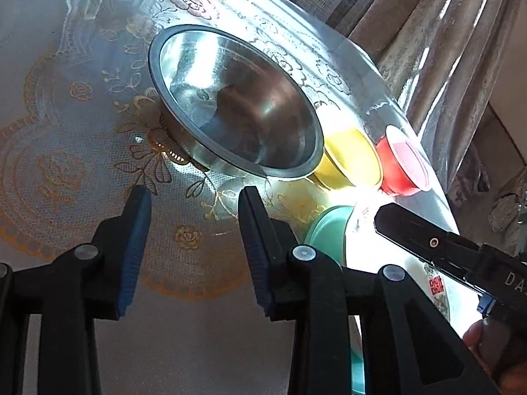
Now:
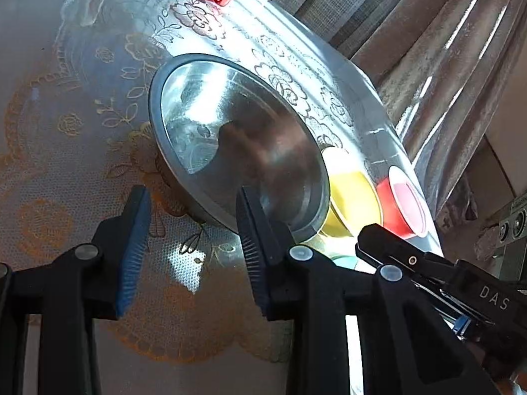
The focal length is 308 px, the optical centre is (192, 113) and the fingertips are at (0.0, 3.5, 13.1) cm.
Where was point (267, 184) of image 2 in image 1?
[264, 135]
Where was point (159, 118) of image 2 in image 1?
[161, 79]
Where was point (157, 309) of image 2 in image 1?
[168, 246]
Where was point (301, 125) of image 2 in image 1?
[293, 84]
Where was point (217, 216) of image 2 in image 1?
[220, 160]
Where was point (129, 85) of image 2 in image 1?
[132, 59]
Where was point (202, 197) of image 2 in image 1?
[205, 146]
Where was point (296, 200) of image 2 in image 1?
[291, 146]
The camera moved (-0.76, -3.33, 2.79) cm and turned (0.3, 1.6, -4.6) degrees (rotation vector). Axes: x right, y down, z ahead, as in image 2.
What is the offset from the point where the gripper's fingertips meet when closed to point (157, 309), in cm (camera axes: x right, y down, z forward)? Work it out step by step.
Same point in image 1: (168, 246)
Lens distortion: too large to triangulate
Depth by eye ≈ 16.1 cm
Right of the camera ≈ -2.2 cm
Down from the camera ≈ 12.1 cm
From the fingertips = (right, down, depth) - fingertips = (-2.2, 12.1, 16.1) - (0.0, 3.5, 13.1) = (-2.2, 8.6, 3.0) cm
Between the fingers? no
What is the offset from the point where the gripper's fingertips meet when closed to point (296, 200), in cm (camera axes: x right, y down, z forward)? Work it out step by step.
Same point in image 1: (291, 146)
Lens distortion: too large to triangulate
Depth by eye ≈ 24.2 cm
Right of the camera ≈ 8.7 cm
Down from the camera ≈ 7.3 cm
From the fingertips = (right, down, depth) - fingertips = (8.7, 7.3, 24.2) - (0.0, 3.5, 13.1) = (8.7, 3.8, 11.1) cm
Between the fingers? no
